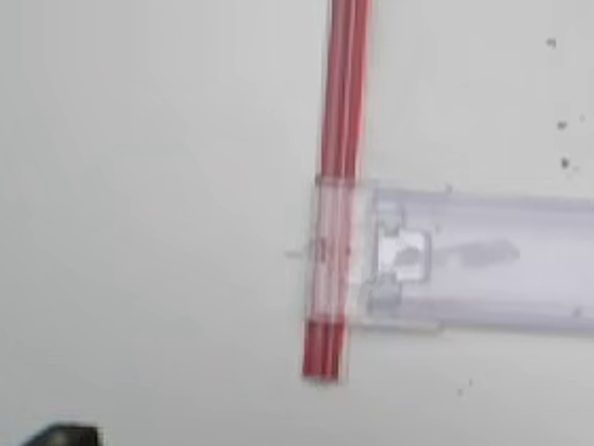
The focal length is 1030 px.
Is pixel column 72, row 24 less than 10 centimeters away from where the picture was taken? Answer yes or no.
No
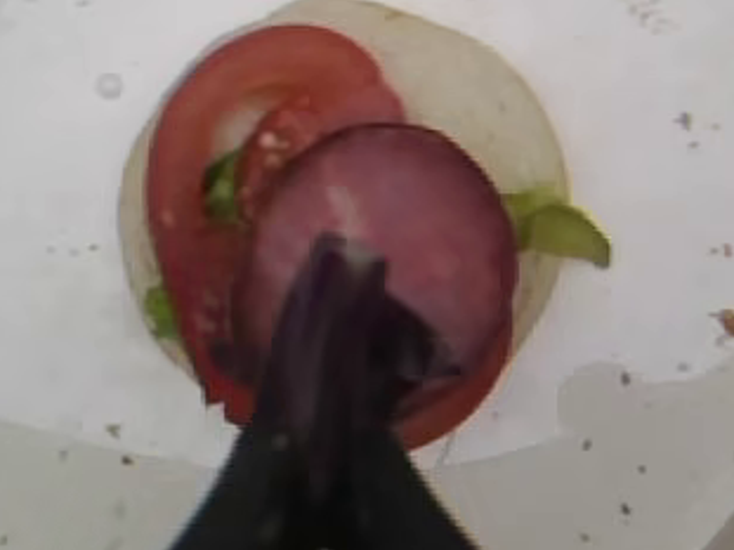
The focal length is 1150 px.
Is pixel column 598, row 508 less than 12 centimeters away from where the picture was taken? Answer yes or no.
No
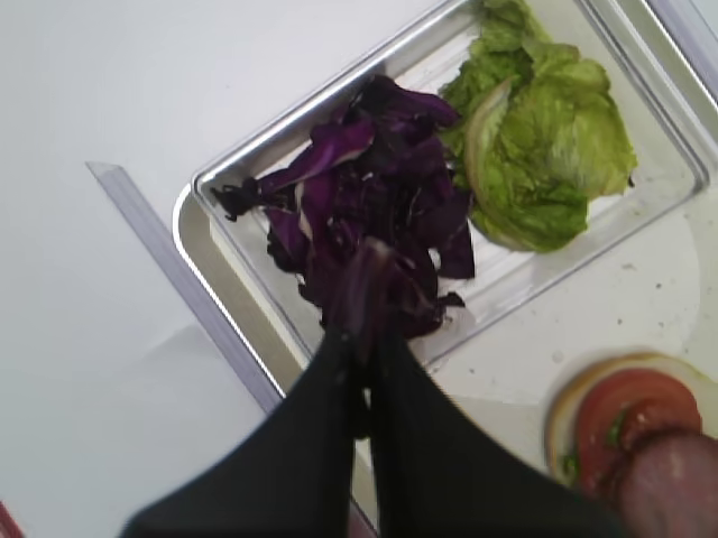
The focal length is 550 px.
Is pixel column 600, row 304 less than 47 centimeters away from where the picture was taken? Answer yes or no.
Yes
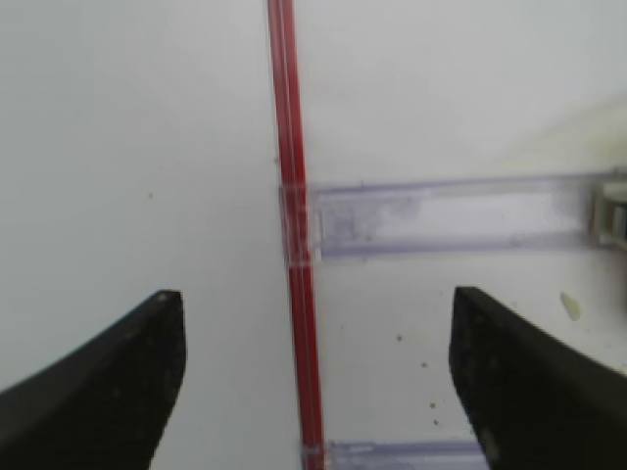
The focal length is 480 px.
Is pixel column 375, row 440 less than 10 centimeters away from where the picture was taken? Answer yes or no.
No
